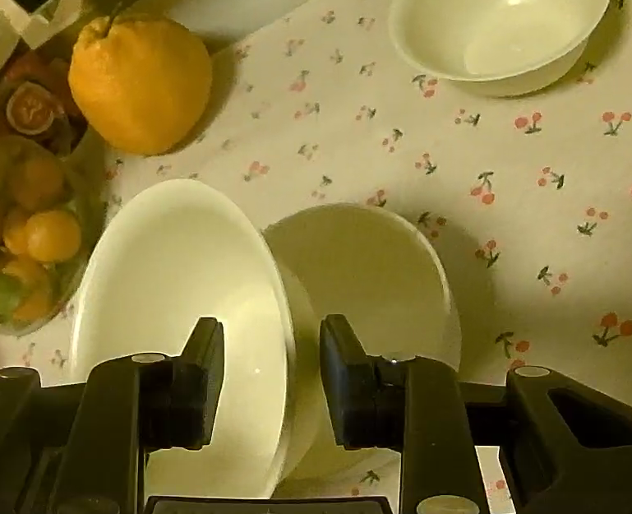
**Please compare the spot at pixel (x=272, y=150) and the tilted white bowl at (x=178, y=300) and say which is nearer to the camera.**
the tilted white bowl at (x=178, y=300)

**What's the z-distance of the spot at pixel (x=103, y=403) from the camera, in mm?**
81 mm

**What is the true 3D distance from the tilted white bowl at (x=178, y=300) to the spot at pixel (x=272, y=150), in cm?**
18.1 cm

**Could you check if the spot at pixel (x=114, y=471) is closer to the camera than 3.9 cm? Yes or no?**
no

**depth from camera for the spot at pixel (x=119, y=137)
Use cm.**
37.7 cm

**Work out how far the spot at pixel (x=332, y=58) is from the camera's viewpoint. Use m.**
0.371 m

